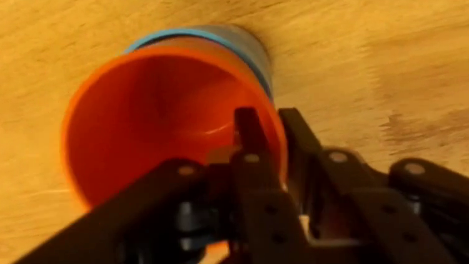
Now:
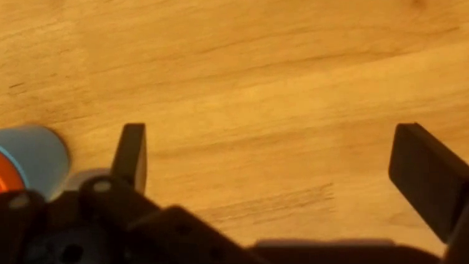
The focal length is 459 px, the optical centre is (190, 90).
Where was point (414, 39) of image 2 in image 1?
out of view
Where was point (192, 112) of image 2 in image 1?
out of view
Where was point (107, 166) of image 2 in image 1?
[315, 65]
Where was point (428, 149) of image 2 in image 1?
on the gripper
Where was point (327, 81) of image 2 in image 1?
out of view
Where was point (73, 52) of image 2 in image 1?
out of view
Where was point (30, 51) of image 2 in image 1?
out of view
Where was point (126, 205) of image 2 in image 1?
on the gripper
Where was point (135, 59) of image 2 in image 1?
out of view
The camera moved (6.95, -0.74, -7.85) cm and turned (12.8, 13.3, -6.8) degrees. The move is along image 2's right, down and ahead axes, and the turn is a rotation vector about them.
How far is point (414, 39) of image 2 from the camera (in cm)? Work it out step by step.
Same point in image 1: out of view, so can't triangulate
Depth ~ 30.0 cm
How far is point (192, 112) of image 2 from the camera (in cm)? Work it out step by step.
Same point in image 1: out of view, so can't triangulate
Depth ~ 32.9 cm
